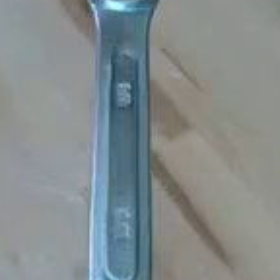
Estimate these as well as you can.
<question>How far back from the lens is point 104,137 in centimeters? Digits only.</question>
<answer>11.6</answer>
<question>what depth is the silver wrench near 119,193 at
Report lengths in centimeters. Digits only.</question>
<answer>10.9</answer>
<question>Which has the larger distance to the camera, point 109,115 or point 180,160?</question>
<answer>point 180,160</answer>
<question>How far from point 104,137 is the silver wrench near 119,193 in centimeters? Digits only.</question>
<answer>1.2</answer>
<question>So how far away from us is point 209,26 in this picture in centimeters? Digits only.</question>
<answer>23.3</answer>
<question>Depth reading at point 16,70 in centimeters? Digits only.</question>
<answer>22.9</answer>
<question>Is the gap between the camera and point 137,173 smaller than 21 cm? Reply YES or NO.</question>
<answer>YES</answer>
